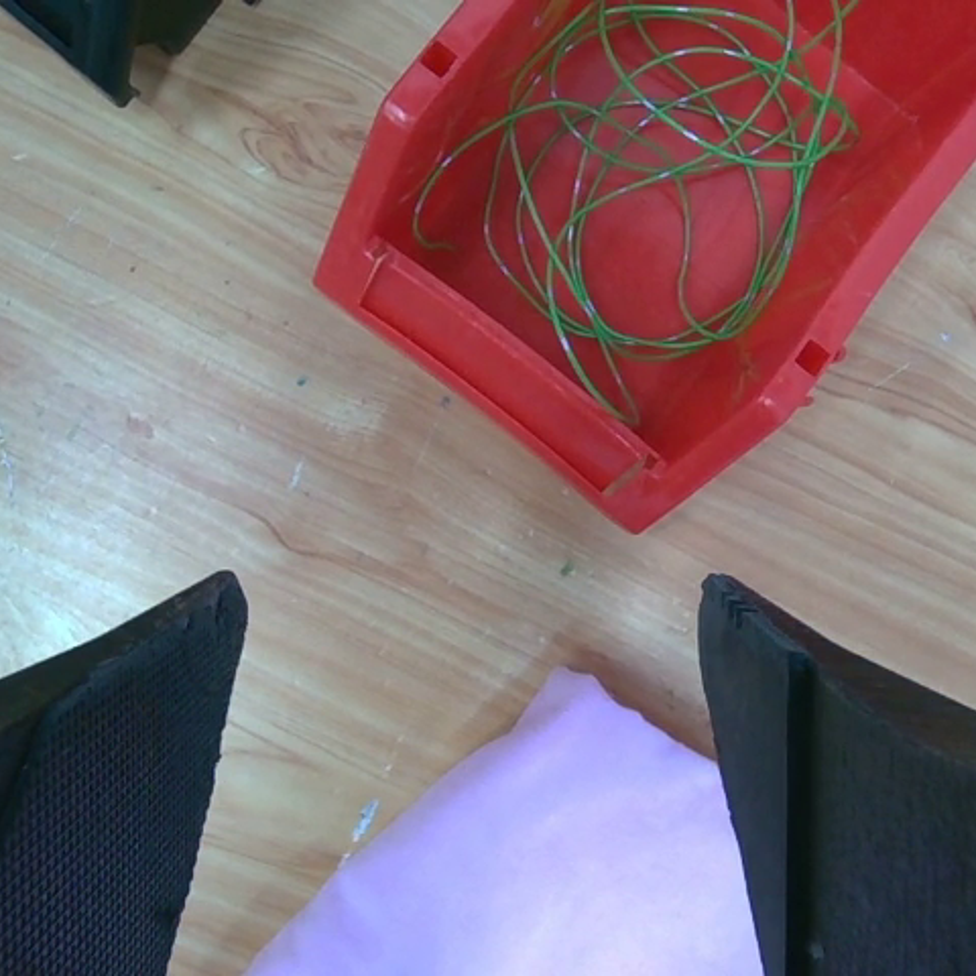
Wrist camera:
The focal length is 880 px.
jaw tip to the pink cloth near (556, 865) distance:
138 mm
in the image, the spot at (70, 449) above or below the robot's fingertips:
above
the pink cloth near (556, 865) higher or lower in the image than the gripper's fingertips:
lower
